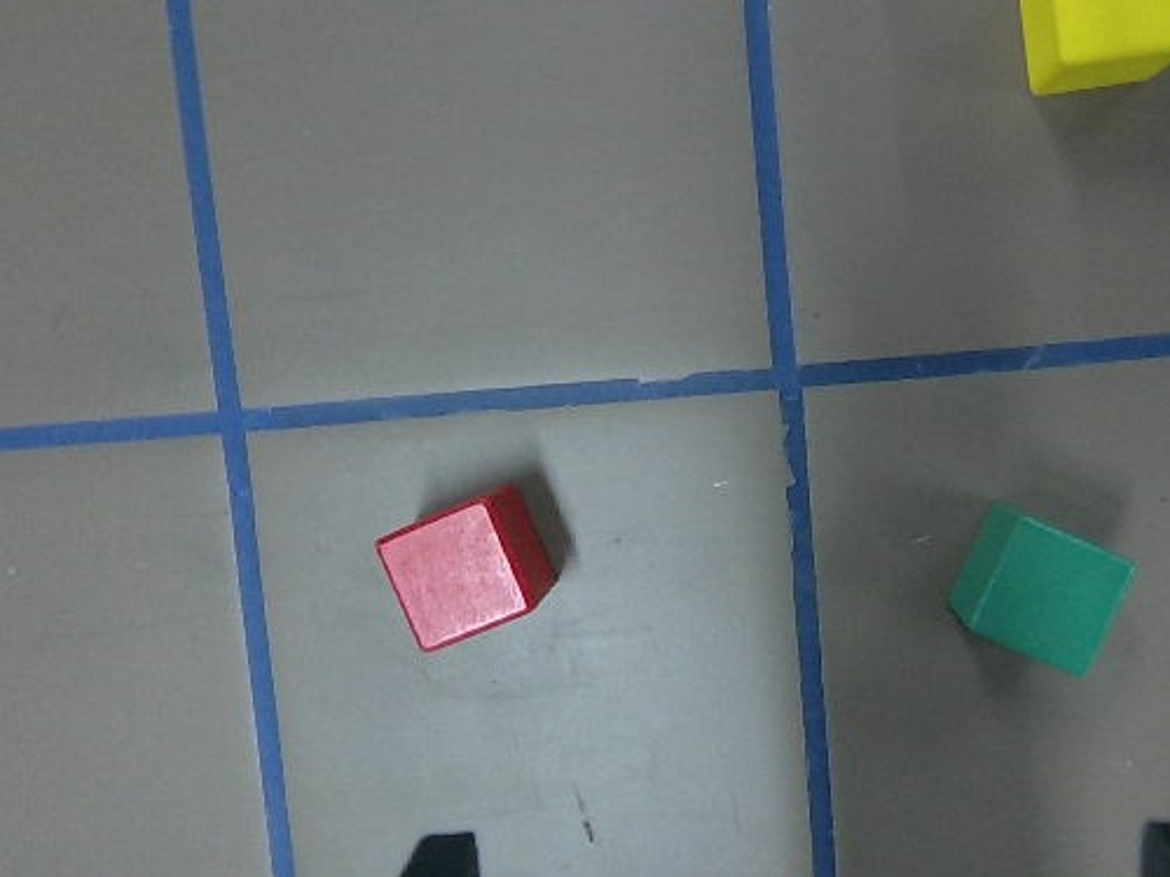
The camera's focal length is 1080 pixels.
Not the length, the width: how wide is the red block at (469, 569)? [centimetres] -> 6.1
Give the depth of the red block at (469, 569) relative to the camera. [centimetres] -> 41.5
